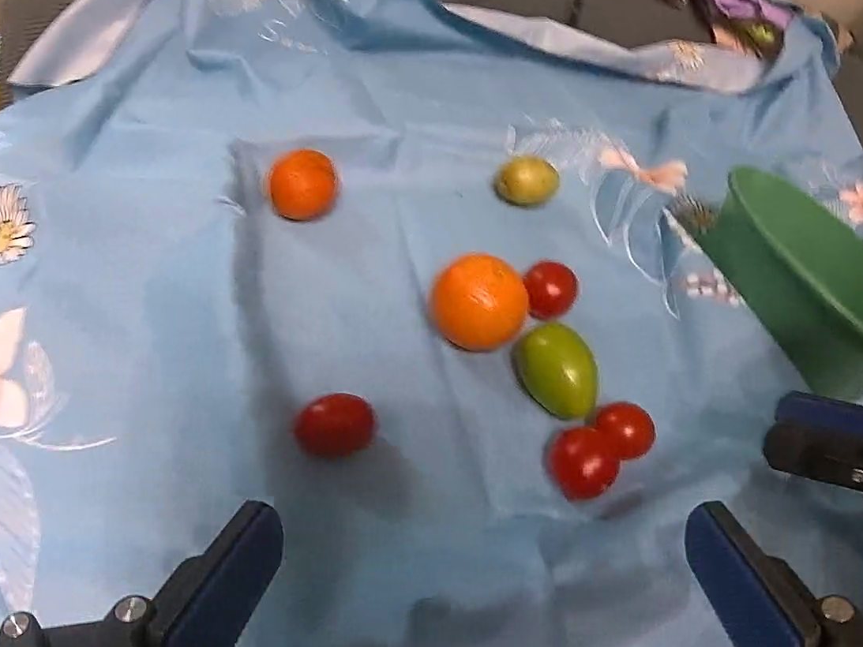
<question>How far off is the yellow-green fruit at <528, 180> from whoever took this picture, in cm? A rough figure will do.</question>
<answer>approx. 31 centimeters</answer>
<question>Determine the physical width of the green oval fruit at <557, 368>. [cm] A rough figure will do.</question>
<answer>approx. 5 centimeters</answer>
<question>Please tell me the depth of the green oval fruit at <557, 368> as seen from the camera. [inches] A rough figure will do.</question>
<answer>approx. 8 inches</answer>
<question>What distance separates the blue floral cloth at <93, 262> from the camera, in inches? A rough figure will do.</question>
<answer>approx. 7 inches</answer>
